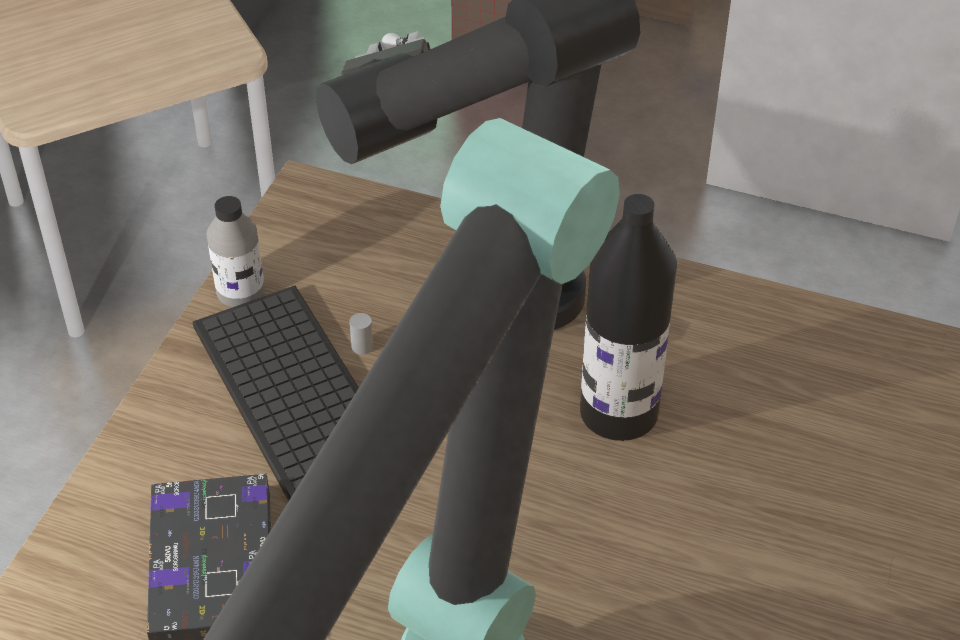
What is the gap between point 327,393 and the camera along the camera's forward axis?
1.804 m

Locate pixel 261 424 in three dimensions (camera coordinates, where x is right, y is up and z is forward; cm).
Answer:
(-23.9, -11.4, 177.2)

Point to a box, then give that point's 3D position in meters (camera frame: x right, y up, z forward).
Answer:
[201, 549], at (-0.282, -0.232, 1.635)

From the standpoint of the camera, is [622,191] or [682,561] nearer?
[682,561]

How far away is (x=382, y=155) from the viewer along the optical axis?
316.7 centimetres

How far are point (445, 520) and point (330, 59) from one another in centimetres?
211.8

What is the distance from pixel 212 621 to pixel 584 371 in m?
0.474

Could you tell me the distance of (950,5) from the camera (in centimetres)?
265.6

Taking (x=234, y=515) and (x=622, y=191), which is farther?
(x=622, y=191)

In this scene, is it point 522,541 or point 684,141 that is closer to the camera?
point 522,541

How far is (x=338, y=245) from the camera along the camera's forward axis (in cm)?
199.2

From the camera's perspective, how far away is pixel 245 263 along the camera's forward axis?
6.140 ft

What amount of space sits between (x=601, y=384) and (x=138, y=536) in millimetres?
512

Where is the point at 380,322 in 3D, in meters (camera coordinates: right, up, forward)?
(-0.117, -0.003, 1.902)

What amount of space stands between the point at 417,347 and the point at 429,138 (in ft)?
6.838

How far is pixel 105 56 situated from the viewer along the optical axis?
2633 millimetres

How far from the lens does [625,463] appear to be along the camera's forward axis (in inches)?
69.14

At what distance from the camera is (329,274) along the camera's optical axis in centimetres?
195.7
